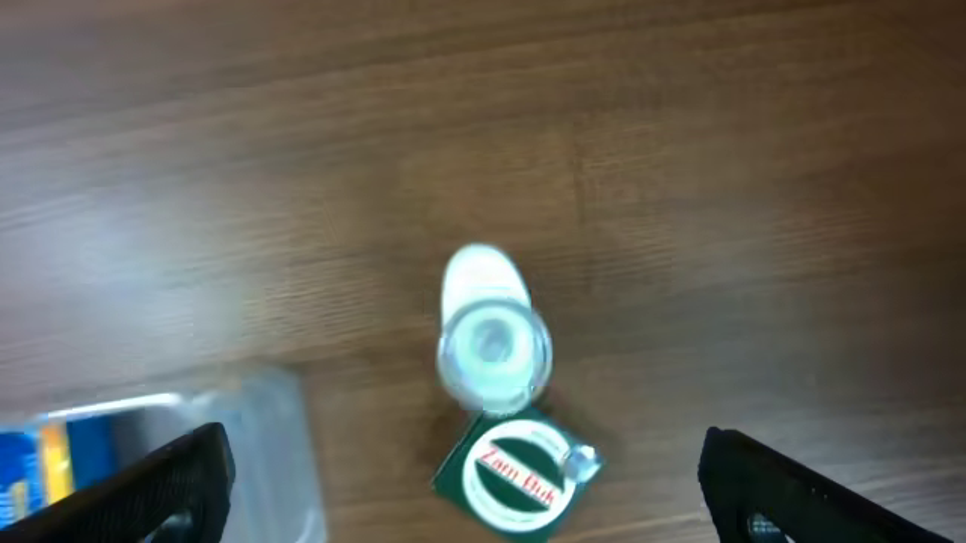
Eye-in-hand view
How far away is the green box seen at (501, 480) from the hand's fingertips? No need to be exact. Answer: 0.16 meters
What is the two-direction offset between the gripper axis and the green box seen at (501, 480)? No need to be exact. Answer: right by 0.01 meters and down by 0.12 meters
